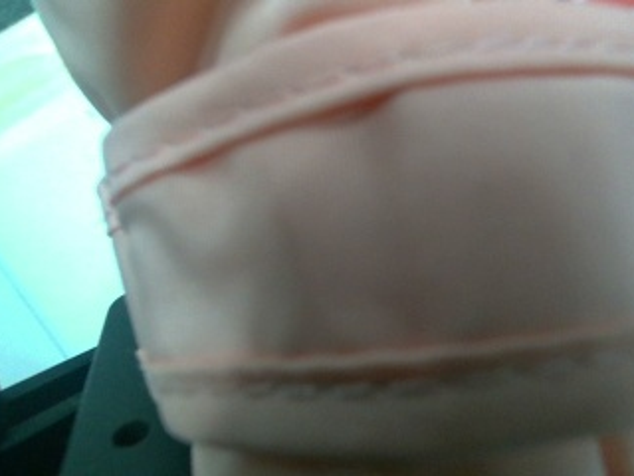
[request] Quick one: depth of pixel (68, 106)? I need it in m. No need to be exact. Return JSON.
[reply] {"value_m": 0.29}
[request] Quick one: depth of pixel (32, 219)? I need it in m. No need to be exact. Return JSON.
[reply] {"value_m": 0.27}
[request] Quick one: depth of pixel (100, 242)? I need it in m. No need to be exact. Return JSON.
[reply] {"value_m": 0.26}
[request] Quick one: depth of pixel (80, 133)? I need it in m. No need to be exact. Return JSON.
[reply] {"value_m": 0.28}
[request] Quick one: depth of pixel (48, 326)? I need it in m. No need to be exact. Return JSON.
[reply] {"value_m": 0.25}
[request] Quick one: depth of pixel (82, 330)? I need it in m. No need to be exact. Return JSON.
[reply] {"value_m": 0.24}
